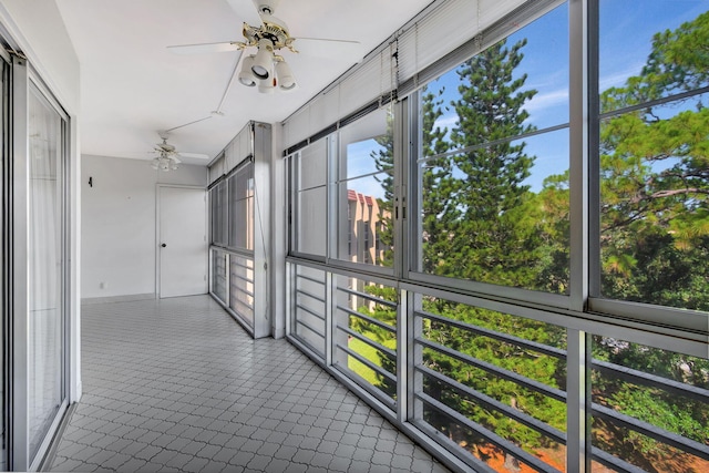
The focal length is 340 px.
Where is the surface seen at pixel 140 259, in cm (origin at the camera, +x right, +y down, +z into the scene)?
(-372, 40, 586)

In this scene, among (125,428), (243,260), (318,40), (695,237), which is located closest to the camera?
(695,237)

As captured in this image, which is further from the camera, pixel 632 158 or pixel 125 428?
pixel 125 428

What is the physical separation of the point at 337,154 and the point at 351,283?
1.13m

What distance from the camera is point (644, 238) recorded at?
112cm

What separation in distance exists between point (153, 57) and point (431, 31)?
192 cm

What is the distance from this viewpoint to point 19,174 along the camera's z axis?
4.66ft

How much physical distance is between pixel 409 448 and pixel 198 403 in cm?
147

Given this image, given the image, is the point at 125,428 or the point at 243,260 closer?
the point at 125,428

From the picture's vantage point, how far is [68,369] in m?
2.25

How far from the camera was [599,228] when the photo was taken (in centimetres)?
121

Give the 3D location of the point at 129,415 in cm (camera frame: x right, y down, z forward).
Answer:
(-147, 117, 220)

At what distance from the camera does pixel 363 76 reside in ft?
7.84

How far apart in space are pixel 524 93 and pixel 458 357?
1353 millimetres

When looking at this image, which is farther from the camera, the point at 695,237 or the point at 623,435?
the point at 623,435

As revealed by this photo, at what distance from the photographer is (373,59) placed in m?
2.26

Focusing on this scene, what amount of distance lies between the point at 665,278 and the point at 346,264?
1.97m

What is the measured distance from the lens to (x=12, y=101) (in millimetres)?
1398

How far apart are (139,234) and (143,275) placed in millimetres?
717

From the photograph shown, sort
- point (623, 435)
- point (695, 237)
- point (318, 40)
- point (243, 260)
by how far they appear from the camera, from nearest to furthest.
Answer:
1. point (695, 237)
2. point (623, 435)
3. point (318, 40)
4. point (243, 260)

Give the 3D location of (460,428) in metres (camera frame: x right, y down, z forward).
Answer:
(0.60, 1.09, 1.91)

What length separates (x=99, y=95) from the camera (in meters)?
3.09

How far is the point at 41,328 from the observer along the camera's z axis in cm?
178
